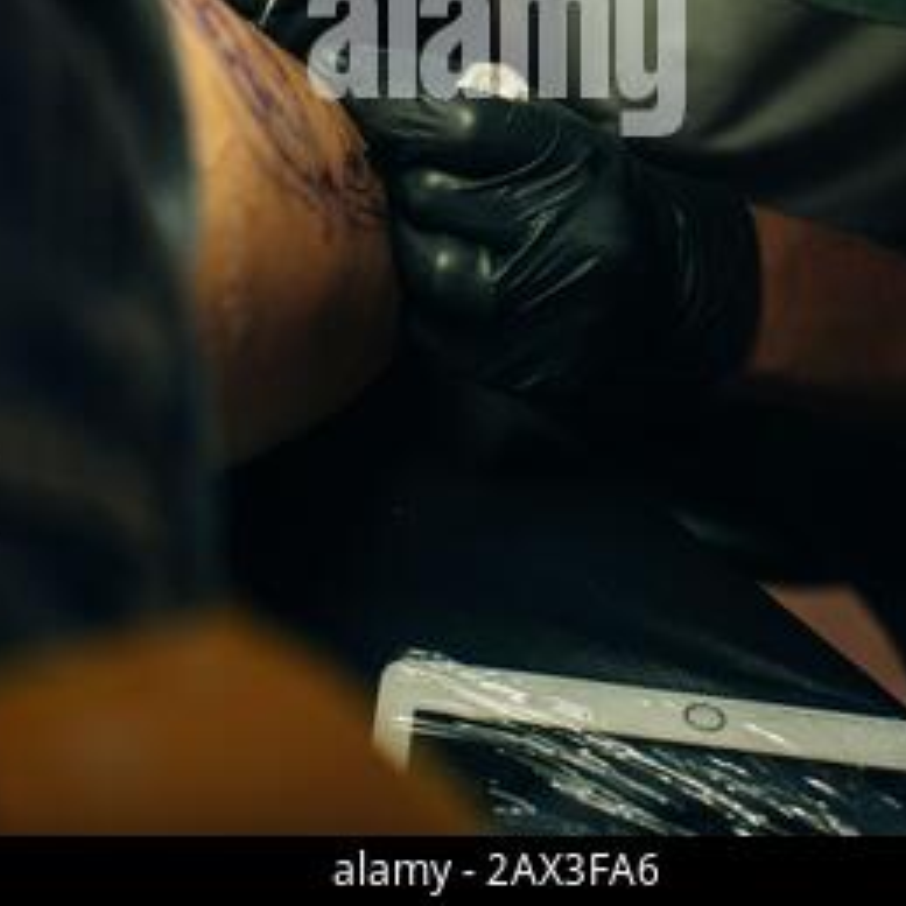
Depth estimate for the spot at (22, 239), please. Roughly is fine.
0.56 metres.
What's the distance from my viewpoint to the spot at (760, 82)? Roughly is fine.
1.15 metres.
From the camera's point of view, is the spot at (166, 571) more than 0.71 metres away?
No.
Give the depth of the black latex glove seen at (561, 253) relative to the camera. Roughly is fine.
0.97 metres.
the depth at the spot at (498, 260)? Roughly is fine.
0.96 metres.
